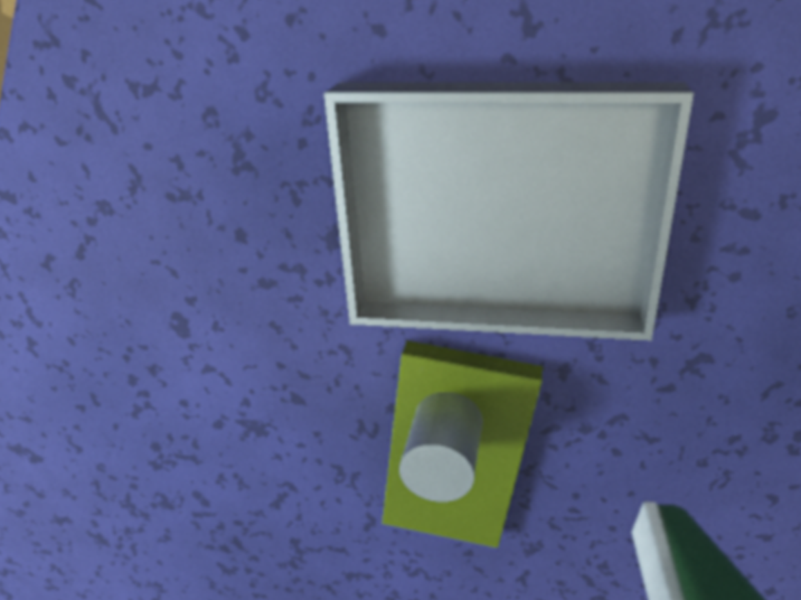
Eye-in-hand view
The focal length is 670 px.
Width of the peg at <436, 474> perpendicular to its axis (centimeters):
2
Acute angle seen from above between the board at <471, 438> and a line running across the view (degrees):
84
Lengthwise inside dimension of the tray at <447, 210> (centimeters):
9
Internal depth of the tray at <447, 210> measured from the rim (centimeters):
1
